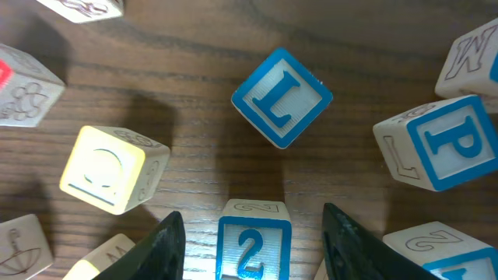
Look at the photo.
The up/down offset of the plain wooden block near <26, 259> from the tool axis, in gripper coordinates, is 0.034 m down.
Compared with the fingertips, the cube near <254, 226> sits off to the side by 0.003 m right.
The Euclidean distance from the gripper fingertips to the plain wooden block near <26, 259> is 0.113 m.
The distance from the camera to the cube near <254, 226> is 0.098 m.
